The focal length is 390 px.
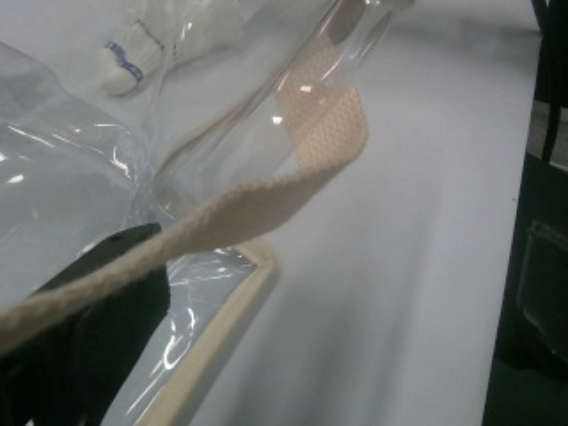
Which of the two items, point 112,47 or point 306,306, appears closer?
point 306,306

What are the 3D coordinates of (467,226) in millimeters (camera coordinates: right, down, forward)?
(103, 8, 211)

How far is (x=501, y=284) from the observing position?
0.616 ft

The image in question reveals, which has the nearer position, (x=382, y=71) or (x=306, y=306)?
(x=306, y=306)

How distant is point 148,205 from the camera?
20.8cm

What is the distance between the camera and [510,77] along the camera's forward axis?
1.032ft

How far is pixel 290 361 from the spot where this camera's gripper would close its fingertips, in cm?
7.4

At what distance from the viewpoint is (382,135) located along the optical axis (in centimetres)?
25.6

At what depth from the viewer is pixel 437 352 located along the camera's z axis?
16.6 centimetres

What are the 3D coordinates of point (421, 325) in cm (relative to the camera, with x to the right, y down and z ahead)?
(6.3, 5.2, 17.3)

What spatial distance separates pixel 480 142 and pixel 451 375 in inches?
6.52

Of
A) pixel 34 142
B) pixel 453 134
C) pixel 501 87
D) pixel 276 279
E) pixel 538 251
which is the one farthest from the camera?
pixel 501 87

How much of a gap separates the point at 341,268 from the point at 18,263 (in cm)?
15.0

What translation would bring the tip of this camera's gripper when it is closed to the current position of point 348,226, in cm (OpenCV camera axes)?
(2.0, 0.0, 9.4)

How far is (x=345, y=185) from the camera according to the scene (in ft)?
0.740

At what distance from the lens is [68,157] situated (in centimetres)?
22.7

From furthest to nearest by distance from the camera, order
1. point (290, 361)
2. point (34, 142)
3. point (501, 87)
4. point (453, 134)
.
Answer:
point (501, 87)
point (453, 134)
point (34, 142)
point (290, 361)

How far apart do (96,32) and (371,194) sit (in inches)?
10.33

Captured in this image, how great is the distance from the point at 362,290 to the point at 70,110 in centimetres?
21.6

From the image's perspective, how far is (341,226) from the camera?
0.678ft

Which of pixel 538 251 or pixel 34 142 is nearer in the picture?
pixel 538 251

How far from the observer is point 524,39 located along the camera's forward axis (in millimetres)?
360

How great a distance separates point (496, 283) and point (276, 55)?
23.5 centimetres

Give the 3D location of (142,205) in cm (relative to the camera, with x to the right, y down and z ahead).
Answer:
(-7.4, -0.4, 20.8)

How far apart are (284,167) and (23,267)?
0.140m

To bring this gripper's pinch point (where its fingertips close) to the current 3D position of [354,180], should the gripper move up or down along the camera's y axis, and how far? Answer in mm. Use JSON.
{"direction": "up", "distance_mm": 27}

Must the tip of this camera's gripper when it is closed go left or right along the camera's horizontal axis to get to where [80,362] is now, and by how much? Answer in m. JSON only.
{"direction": "left", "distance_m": 0.047}
